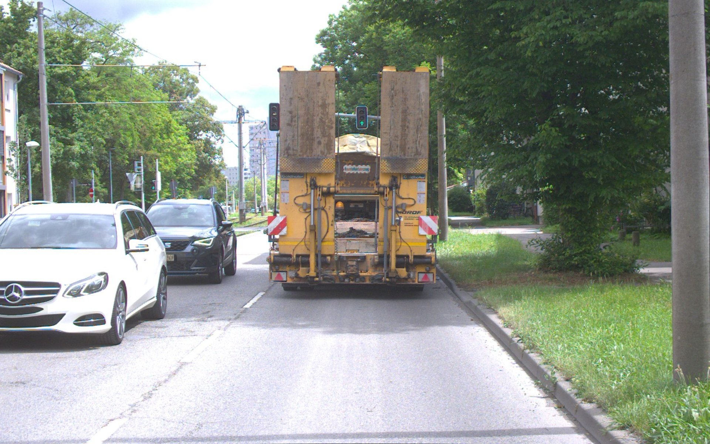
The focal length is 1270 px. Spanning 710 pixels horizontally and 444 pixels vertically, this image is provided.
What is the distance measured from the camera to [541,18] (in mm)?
19977

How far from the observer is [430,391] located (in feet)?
34.1

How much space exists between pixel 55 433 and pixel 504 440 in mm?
2947

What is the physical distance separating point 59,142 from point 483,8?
118 ft

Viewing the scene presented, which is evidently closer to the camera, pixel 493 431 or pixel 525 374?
pixel 493 431

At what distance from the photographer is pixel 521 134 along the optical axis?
20.7 metres

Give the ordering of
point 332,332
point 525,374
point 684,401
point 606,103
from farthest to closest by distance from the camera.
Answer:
point 606,103 → point 332,332 → point 525,374 → point 684,401

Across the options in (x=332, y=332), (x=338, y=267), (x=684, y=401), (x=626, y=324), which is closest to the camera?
(x=684, y=401)

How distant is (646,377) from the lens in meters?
9.02

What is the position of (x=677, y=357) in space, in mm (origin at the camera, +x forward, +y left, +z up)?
(9683, -2485, -1062)

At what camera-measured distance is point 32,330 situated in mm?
12585

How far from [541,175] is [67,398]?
11931 millimetres

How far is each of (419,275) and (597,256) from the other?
378cm

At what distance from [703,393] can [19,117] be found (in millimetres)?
55423

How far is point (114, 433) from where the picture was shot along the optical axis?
838 cm

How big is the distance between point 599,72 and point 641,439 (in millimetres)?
12587

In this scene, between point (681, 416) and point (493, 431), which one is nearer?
point (681, 416)

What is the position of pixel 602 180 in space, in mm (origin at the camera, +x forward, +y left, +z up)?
(20629, -4070, 605)

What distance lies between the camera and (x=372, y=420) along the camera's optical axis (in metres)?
8.81

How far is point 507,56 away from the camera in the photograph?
20.1 metres

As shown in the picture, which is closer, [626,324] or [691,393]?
[691,393]

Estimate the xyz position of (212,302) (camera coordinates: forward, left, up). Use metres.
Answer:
(19.08, 2.12, -1.28)

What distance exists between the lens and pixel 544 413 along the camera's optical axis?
9.13 m
